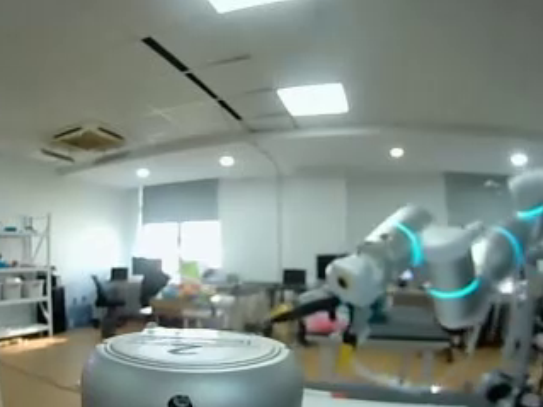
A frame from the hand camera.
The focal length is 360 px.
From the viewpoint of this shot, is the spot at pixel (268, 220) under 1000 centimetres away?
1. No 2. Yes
2
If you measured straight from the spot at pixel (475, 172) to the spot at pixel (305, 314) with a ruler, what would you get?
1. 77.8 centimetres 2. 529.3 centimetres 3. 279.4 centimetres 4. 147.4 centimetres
2
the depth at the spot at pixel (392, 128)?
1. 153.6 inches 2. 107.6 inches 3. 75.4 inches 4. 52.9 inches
1
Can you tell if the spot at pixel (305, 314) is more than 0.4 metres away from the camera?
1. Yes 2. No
1
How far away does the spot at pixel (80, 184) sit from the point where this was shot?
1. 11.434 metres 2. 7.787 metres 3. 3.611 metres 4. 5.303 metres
4
